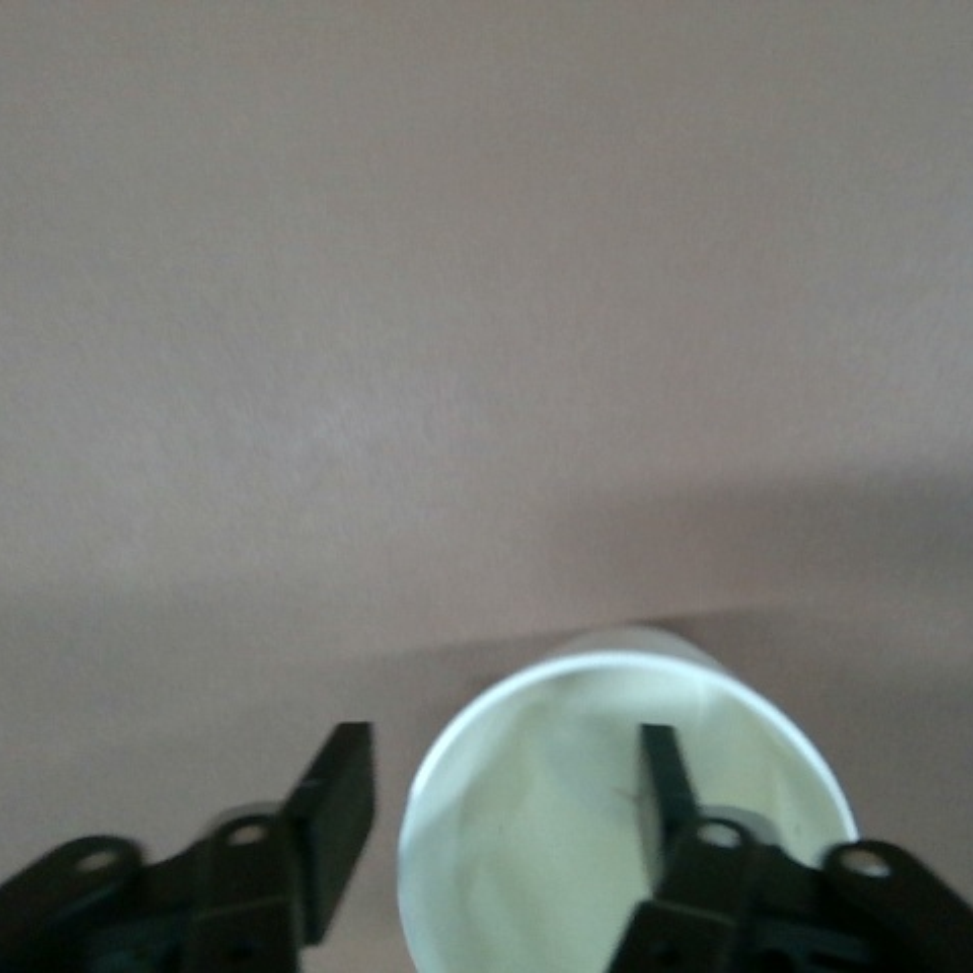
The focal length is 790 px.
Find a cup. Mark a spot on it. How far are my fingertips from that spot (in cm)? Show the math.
Where the fingertips would meet: pixel (502, 792), depth ≈ 16.4 cm
Cup: pixel (519, 860), depth ≈ 17.2 cm
Forward = object depth − fingertip depth = 17.2 − 16.4 = 0.8 cm
Right of the fingertips ≈ 0.3 cm
Down from the fingertips ≈ 1.8 cm
Straight-line distance = √(forward² + right² + down²) = √(0.8² + 0.3² + 1.8²) = 2.0 cm
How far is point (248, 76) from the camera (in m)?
0.218
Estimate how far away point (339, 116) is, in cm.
21.6
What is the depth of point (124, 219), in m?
0.221
